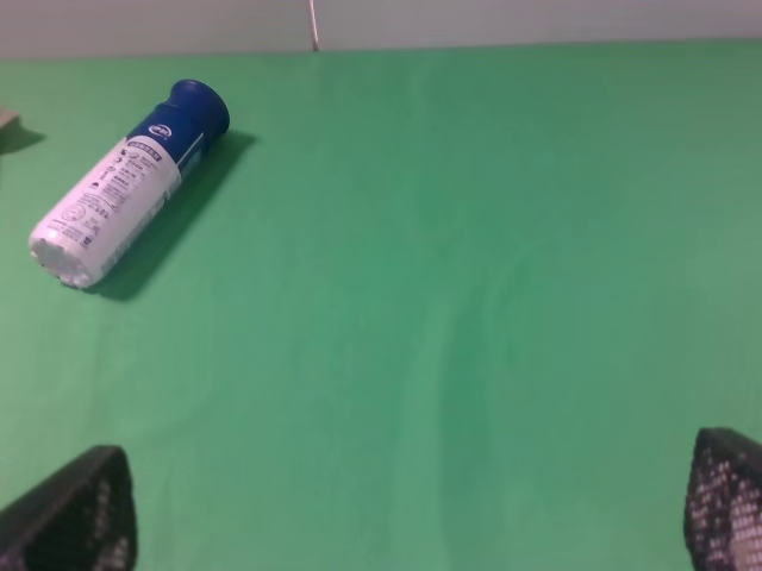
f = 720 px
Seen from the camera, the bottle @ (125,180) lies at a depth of 46.3 cm.
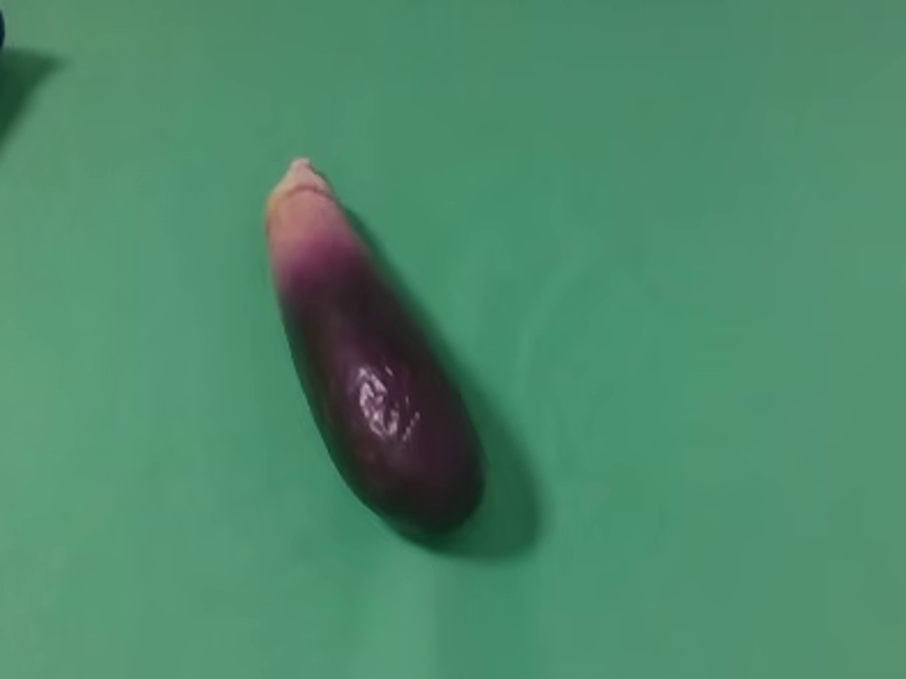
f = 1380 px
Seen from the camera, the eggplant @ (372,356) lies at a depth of 40.1 cm.
